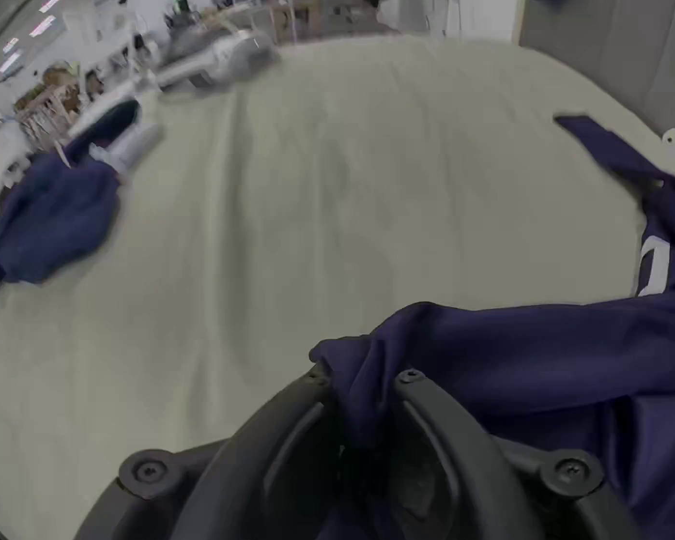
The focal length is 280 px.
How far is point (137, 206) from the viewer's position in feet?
0.713

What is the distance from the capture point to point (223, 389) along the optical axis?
0.136 meters

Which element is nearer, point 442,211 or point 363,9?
point 442,211

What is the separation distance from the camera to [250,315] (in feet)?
0.519

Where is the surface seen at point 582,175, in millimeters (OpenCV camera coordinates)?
(276, -102, 215)

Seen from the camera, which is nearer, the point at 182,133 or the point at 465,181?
the point at 465,181

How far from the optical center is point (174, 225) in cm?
19.9

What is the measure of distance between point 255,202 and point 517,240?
8.01 inches

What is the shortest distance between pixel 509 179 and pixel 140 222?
337 mm

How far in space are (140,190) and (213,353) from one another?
201mm

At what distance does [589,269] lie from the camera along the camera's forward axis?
157 millimetres

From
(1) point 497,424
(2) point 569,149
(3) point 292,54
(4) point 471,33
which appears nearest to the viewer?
(1) point 497,424

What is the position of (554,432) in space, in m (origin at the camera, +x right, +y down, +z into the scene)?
(0.107, 0.087, 0.095)

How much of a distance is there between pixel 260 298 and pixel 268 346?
30 millimetres

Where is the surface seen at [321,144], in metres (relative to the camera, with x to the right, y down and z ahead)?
(-0.016, -0.119, 0.243)

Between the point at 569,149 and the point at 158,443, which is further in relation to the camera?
the point at 569,149

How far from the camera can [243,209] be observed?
20.3 centimetres

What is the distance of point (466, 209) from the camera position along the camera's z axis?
19.2 centimetres

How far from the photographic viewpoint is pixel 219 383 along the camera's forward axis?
0.138 m

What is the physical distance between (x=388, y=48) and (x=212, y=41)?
1.201ft

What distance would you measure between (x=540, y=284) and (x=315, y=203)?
173 millimetres

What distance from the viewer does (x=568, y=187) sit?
0.204 metres

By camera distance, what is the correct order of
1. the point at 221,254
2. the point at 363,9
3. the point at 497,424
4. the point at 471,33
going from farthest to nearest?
the point at 363,9 > the point at 471,33 > the point at 221,254 > the point at 497,424
